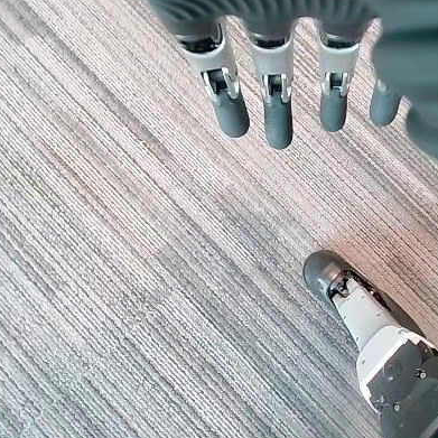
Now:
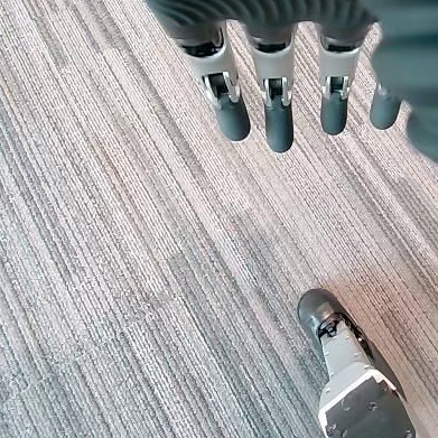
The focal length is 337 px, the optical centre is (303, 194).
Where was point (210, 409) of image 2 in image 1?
[235, 391]
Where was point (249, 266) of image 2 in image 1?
[243, 243]
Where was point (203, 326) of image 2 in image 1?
[209, 313]
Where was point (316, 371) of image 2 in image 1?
[334, 330]
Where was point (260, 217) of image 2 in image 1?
[243, 191]
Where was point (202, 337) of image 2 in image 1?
[211, 324]
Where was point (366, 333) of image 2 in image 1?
[376, 283]
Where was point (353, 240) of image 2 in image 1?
[345, 194]
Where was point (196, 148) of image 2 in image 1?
[156, 130]
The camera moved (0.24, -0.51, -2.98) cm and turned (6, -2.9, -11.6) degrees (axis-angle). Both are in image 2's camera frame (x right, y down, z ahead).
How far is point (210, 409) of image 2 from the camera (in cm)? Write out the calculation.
Match in image 1: (235, 391)
Lens distortion: small
Corrected for the turn = (235, 391) rotated by (-6, 2.9, 11.6) degrees = (205, 421)
Parallax in y = 421 - 409 = 12 px
Pixels from centre = 421 - 194 = 227 px
Depth = (focal length * move down - pixels from centre * move ahead) / parallax = (337 * (-0.51) - 227 * (-2.98)) / 12 = (-171.87 - (-676.46)) / 12 = 504.59 / 12 = 42.0 cm
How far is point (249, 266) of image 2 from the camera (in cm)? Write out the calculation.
Match in image 1: (243, 243)
Lens distortion: small
Corrected for the turn = (243, 243) rotated by (-6, 2.9, 11.6) degrees = (247, 267)
Parallax in x = 247 - 249 = -2 px, too small to triangulate
Depth ≈ 46.5 cm
